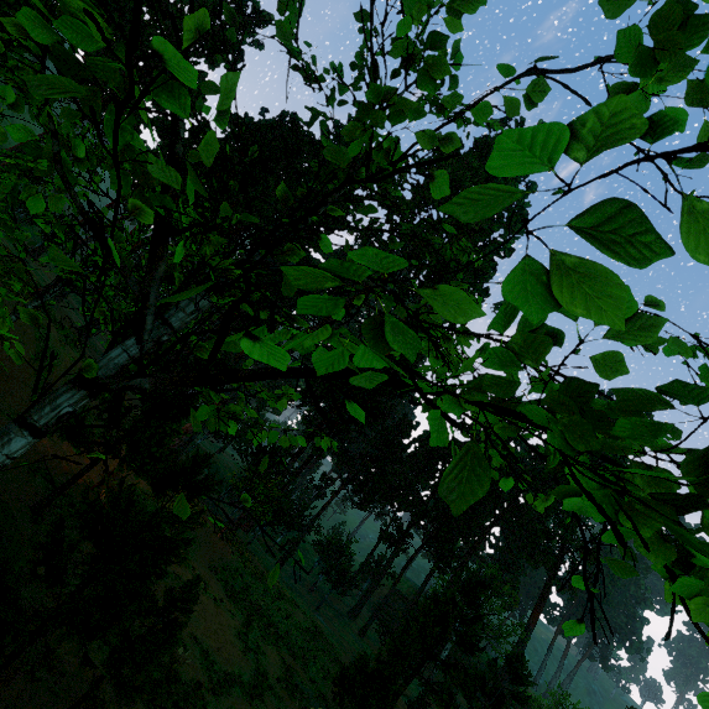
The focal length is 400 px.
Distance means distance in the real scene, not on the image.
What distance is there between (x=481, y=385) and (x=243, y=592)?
93.0ft

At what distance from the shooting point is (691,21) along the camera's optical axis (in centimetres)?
290

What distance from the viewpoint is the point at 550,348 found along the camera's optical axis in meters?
3.10

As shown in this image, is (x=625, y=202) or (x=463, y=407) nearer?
(x=625, y=202)

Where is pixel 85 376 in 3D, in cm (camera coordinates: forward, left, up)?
(430, 292, -24)

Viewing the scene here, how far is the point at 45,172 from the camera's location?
4.91 m

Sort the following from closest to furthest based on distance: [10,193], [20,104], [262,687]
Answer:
[20,104] < [10,193] < [262,687]

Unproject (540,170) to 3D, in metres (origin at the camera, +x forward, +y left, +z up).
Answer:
(0.98, -0.46, 0.46)

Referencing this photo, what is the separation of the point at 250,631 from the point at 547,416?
2451cm

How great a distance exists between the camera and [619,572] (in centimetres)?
273

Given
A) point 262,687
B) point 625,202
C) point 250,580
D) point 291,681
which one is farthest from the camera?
point 250,580

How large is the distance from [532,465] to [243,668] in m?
56.1

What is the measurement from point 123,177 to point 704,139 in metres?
5.50

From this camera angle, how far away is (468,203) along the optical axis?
3.49 ft

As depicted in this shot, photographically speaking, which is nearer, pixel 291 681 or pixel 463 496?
pixel 463 496

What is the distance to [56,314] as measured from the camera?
31.6 metres

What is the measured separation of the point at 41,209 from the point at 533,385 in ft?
21.0

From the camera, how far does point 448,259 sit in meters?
7.48

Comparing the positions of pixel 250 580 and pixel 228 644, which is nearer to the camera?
pixel 228 644

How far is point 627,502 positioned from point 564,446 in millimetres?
1115

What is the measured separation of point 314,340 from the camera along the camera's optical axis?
1984 mm

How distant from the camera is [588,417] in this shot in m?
2.97

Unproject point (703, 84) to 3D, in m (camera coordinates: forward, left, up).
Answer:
(3.04, -2.70, 2.09)
